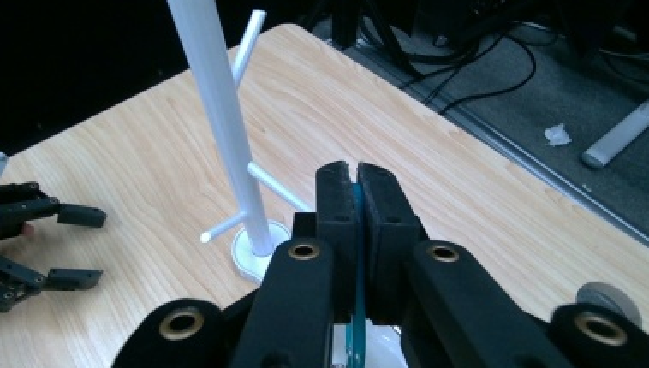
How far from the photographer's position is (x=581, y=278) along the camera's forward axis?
336mm

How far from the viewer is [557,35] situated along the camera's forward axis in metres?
1.638

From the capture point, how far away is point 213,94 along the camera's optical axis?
7.38 inches

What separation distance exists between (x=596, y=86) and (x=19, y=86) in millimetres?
1997

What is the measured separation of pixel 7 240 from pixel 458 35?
1561 millimetres

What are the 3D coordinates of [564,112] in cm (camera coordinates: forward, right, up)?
(136.2, 87.9, 26.4)

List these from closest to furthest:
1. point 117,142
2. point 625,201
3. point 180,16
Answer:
point 180,16
point 117,142
point 625,201

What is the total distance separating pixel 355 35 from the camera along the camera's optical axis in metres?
1.603

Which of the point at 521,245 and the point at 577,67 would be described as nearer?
the point at 521,245

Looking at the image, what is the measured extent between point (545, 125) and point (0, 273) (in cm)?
149.3

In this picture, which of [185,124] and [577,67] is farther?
[577,67]

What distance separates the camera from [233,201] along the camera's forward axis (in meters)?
0.392

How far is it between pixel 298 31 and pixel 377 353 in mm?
473

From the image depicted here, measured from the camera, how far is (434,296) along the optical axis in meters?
0.063

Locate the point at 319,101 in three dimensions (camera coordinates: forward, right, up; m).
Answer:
(0.478, -0.007, 0.105)

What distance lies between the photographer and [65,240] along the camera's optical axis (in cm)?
36.8

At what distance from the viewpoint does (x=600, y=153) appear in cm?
119.9

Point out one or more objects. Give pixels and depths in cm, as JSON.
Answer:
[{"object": "tall post", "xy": [218, 96], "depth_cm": 18.9}]
